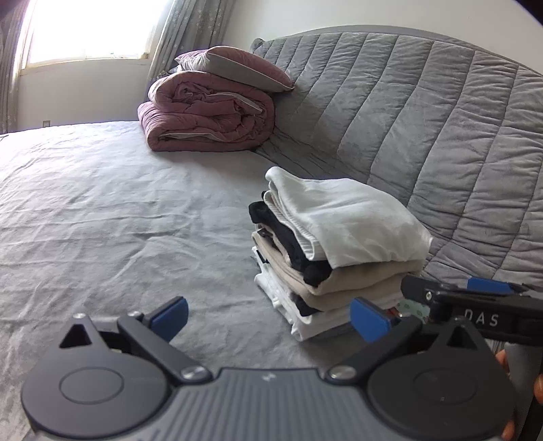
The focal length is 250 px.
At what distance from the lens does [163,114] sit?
0.814 metres

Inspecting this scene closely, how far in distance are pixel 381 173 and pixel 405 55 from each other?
425mm

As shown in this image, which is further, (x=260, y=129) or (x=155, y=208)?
(x=260, y=129)

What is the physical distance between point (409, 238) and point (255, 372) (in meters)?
0.278

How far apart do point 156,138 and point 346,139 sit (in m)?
0.649

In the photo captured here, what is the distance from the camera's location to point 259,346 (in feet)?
0.922

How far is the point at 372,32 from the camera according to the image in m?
0.639

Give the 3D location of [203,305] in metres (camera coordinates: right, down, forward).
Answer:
(-0.084, 0.087, 0.317)

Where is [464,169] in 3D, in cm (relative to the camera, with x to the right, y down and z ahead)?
(44.1, -15.7, 42.8)

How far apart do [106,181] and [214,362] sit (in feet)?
1.751

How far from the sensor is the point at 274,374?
6.1 cm

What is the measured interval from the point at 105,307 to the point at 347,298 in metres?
0.291

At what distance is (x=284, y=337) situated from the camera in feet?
0.986

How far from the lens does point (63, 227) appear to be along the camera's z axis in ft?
1.172

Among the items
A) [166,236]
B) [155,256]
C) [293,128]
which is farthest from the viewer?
[293,128]

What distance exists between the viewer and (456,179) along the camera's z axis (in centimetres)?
44.4

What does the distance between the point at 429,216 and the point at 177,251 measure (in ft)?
1.794

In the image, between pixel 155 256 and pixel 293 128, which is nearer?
pixel 155 256

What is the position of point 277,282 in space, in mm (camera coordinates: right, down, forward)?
(12, 55, 322)

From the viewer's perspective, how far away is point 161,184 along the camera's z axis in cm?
58.4

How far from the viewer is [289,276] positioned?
27.3 cm

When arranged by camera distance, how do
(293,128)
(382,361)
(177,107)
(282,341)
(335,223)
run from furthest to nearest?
(293,128), (177,107), (282,341), (335,223), (382,361)

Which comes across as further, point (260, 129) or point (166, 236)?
point (260, 129)
